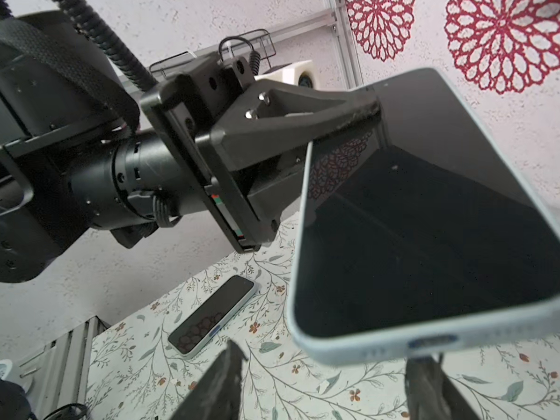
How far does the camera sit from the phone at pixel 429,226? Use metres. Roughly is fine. 0.08m
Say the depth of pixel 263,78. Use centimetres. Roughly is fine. 19cm
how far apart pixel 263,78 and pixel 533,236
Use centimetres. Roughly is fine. 16cm
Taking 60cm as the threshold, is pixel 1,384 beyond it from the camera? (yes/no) no
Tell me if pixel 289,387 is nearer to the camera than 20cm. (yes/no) no
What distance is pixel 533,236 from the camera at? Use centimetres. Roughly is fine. 7cm
